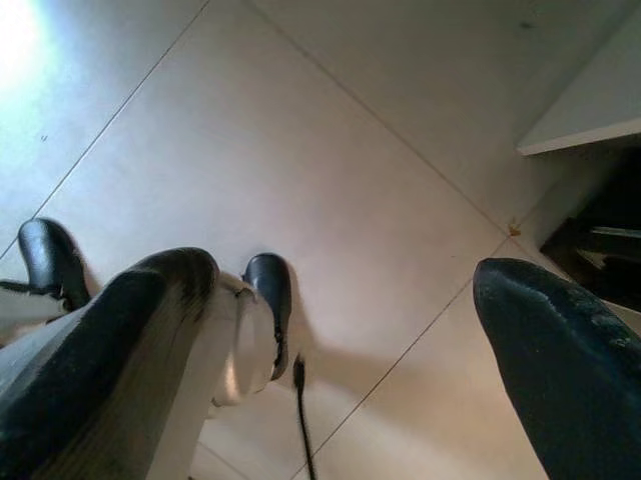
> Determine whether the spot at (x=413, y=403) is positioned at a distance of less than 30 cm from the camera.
no
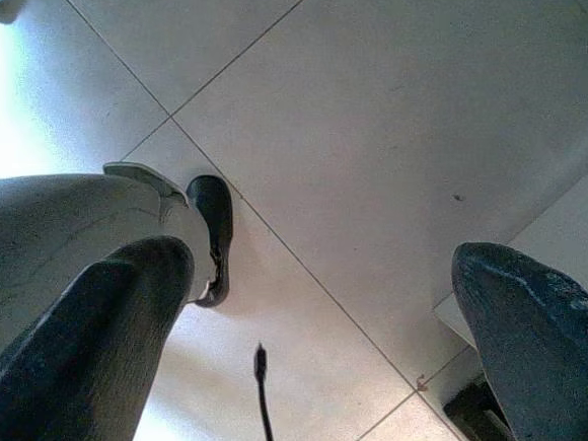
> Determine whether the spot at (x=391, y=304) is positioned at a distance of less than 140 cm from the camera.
yes
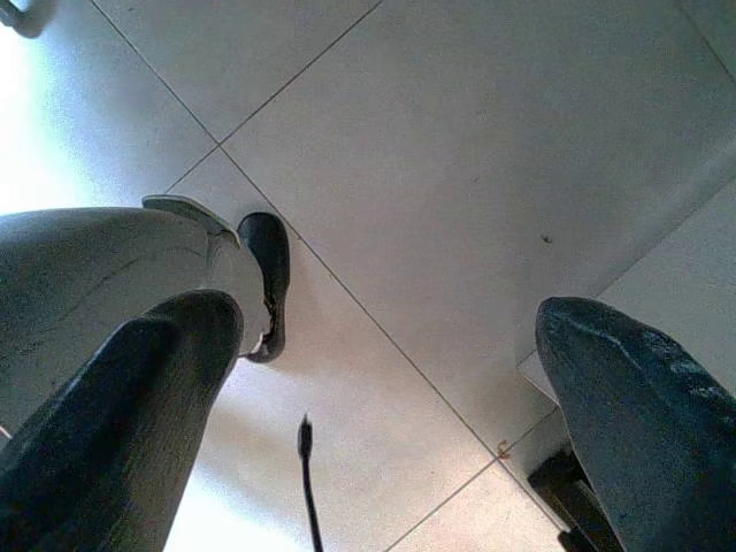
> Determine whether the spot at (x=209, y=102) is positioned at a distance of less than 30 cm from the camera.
no
